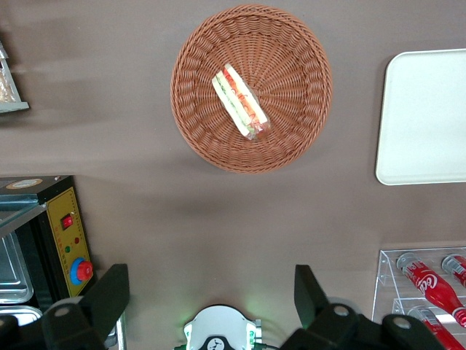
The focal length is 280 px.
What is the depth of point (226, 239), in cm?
66.7
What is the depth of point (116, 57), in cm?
54.9
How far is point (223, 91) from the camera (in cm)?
50.4
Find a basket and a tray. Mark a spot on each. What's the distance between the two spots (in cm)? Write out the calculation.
Basket: at (291, 138), depth: about 56.4 cm
Tray: at (426, 117), depth: about 57.1 cm
Offset across the image: about 28.1 cm
Depth offset = 57.1 - 56.4 = 0.7 cm
Total distance = sqrt(offset across the image^2 + depth offset^2) = sqrt(28.1^2 + 0.7^2) = 28.1 cm
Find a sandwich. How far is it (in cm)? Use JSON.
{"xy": [241, 101], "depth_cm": 47.8}
